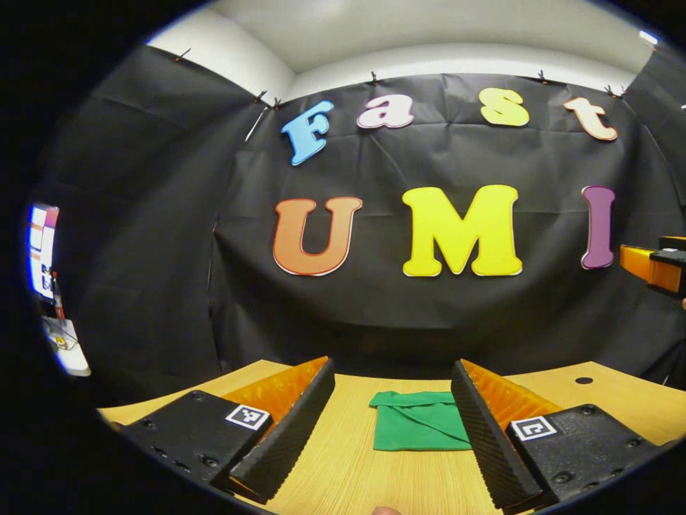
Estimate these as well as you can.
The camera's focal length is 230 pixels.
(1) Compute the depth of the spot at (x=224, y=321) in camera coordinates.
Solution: The camera is 69.4 cm from the spot at (x=224, y=321).
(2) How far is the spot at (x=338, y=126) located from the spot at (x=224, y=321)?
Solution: Just about 86.9 cm.
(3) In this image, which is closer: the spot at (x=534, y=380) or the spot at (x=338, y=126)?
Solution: That would be the spot at (x=534, y=380).
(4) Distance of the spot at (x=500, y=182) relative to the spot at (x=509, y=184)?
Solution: 2.6 cm or so.
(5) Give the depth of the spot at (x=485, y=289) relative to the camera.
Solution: The depth is 47.3 cm.
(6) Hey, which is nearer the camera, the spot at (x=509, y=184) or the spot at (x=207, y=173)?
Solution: The spot at (x=509, y=184) sits closer.
